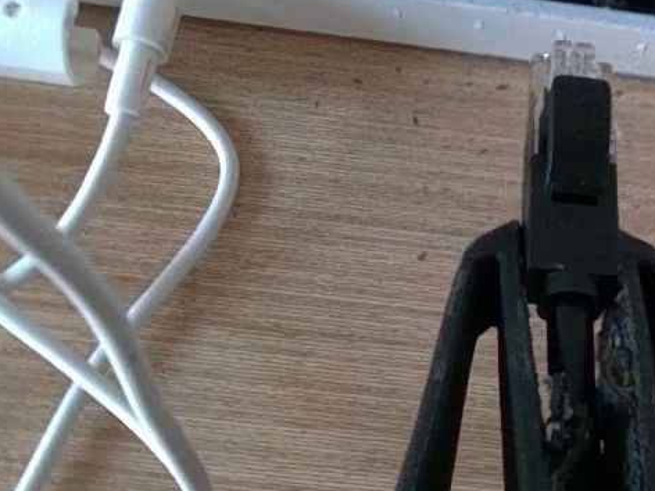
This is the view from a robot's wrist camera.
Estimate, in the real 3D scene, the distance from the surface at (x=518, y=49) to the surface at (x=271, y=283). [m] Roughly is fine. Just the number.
0.06
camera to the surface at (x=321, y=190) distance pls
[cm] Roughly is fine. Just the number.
16
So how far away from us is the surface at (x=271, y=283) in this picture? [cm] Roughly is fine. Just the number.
16
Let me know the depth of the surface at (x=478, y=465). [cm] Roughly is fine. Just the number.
14
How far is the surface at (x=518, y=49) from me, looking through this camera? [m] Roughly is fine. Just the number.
0.16
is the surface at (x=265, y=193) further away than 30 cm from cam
No
